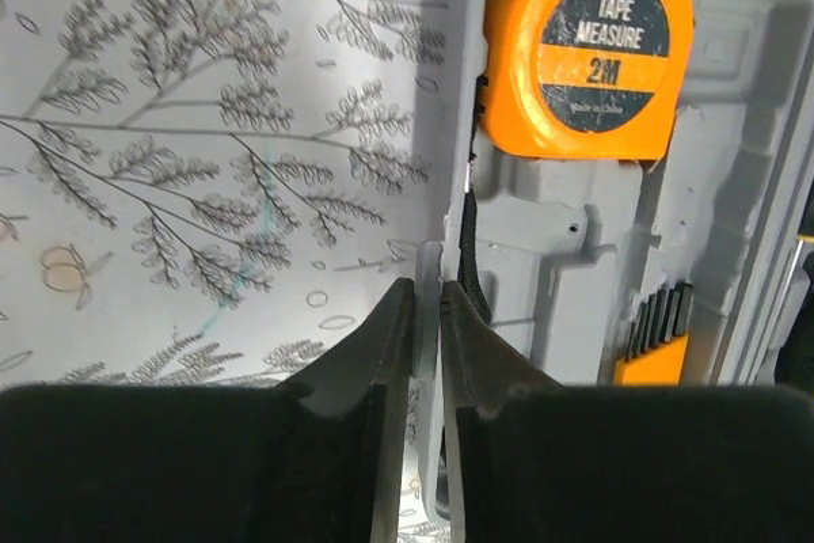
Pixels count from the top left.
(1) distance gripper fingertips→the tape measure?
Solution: 8.5 cm
